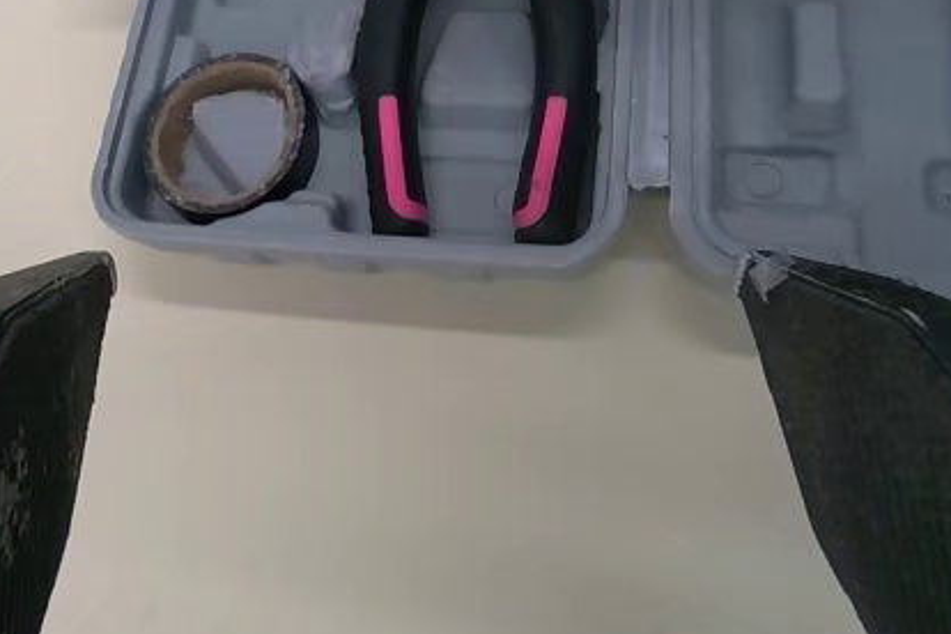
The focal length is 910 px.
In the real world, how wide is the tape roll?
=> 4.1 cm.
